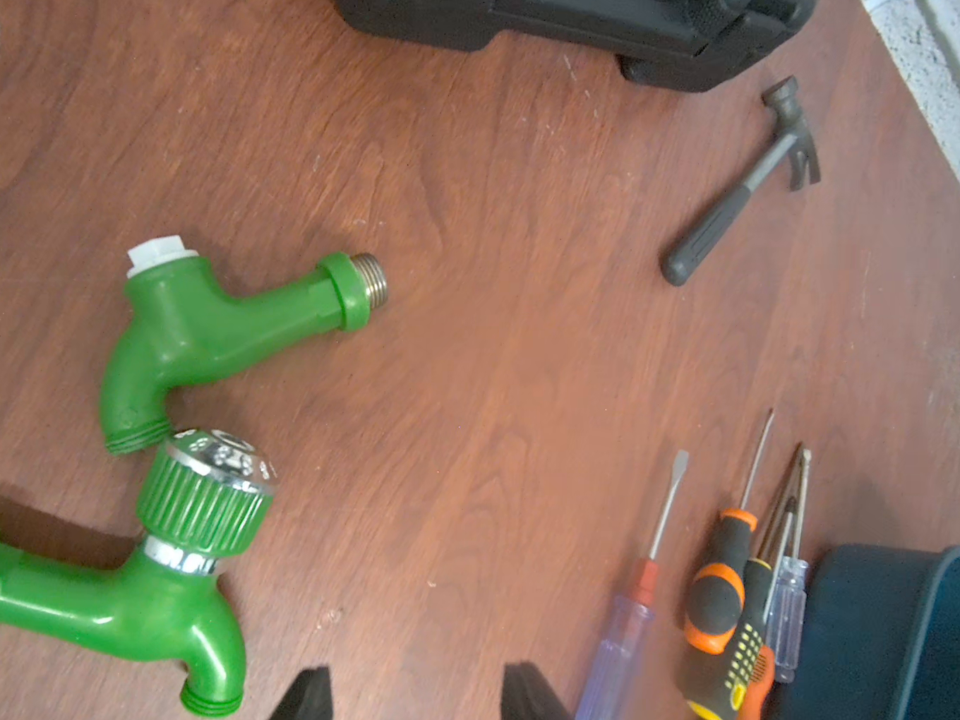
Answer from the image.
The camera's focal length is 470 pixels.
how far forward along the approach axis is the orange-and-black screwdriver seen at 716,598 relative to the finger tips
I need it in centimetres.
13.2cm
Could you tell me how far to the left or right the green tap seen at 198,336 is from the fingers? I need it in centimetres.
left 7.3cm
where's the black tool case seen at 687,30 from the tool tip, lateral vertical and depth
I need it in centimetres.
right 12.4cm, up 13.4cm, forward 21.1cm
How far should you strafe to line up with the hammer? I need it in centimetres.
right 24.8cm
How far does the hand have to reach forward to get level with the hammer? I need it in centimetres.
29.6cm
